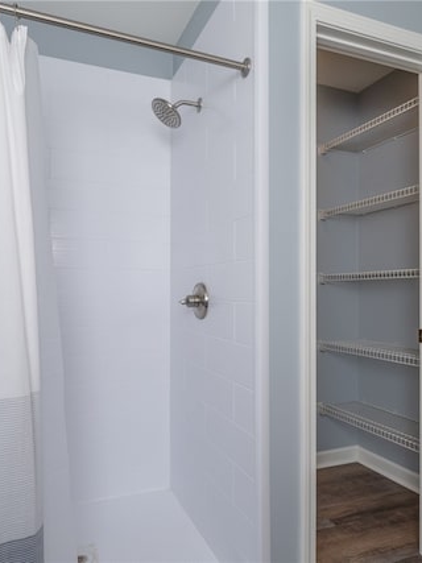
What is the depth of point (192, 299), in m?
1.785
